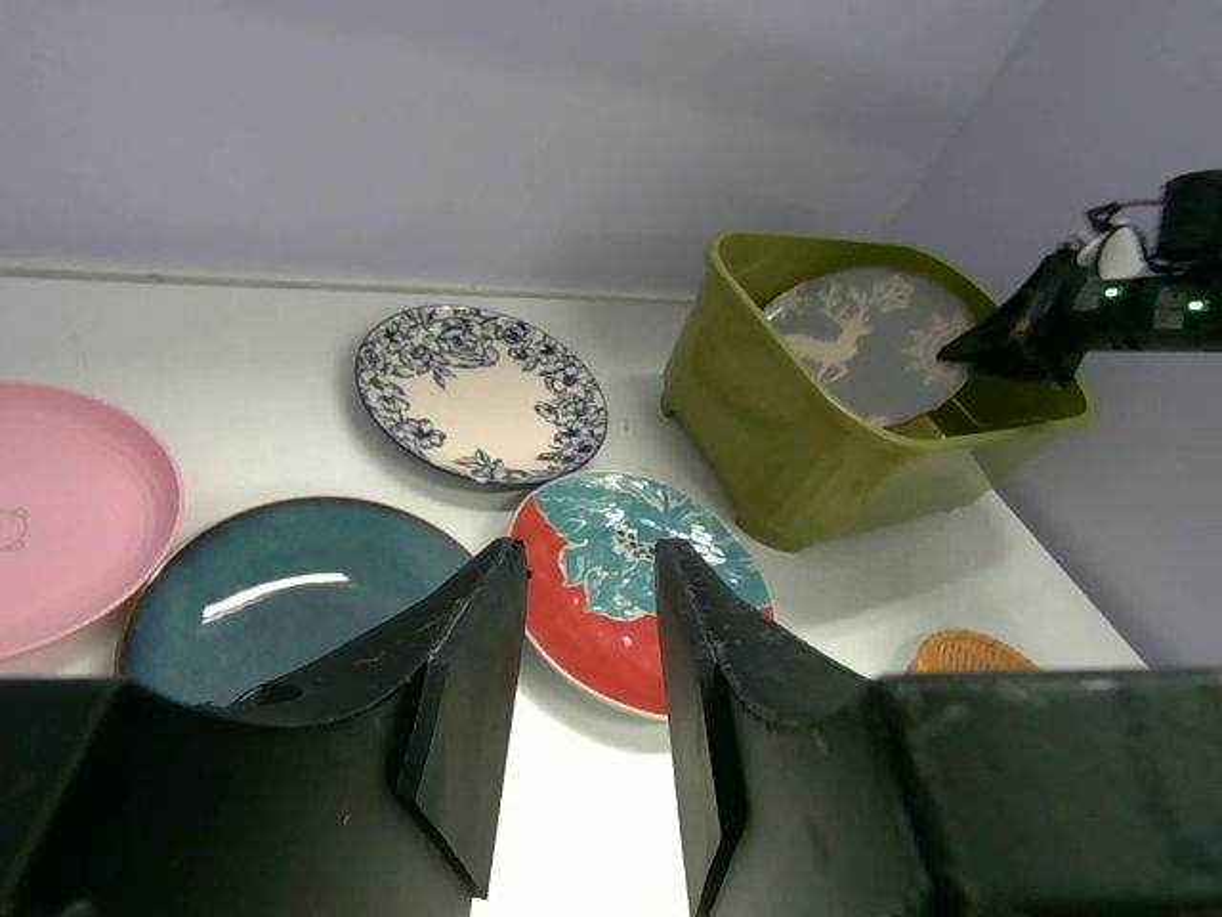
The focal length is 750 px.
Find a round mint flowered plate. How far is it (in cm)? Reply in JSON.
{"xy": [468, 386], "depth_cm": 65.1}
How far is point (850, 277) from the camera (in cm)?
75.7
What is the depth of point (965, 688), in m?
0.033
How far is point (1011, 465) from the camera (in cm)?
70.0
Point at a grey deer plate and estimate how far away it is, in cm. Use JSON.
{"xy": [867, 329], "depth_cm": 71.6}
